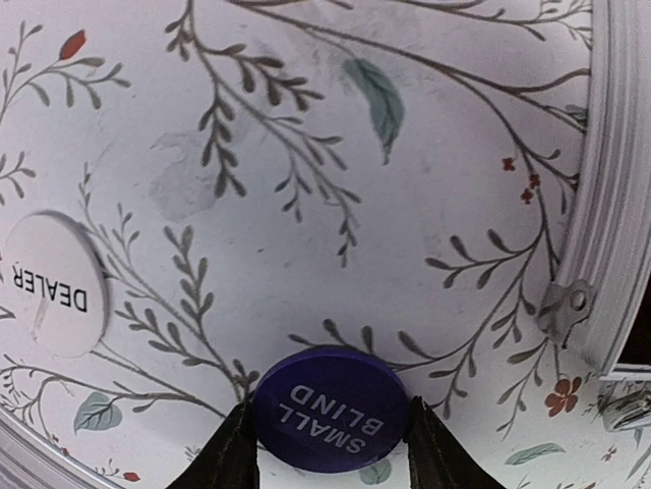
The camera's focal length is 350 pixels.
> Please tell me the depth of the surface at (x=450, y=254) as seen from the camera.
Approximately 86 mm.
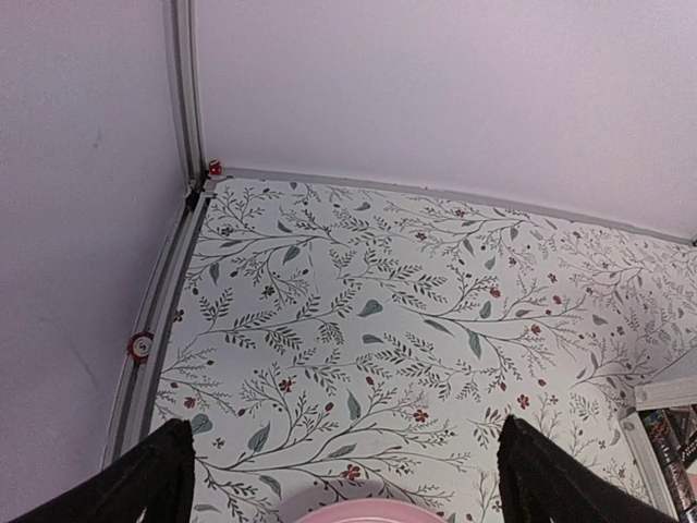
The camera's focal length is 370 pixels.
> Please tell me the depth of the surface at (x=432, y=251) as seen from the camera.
Approximately 491 mm.
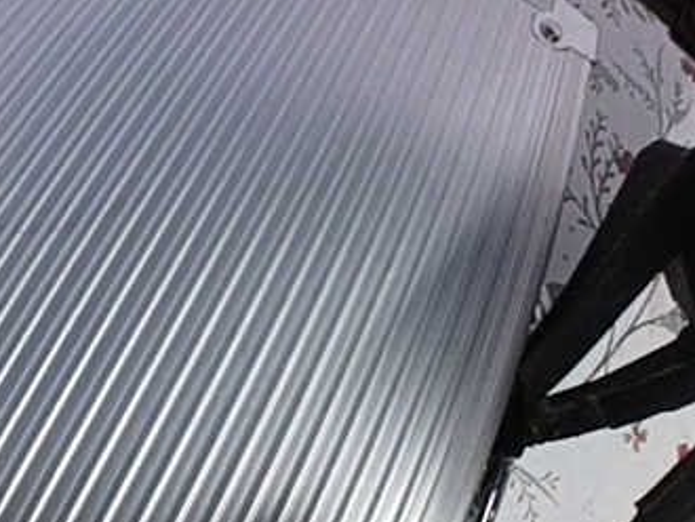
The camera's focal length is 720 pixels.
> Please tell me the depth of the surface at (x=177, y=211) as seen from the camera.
Approximately 116 mm.
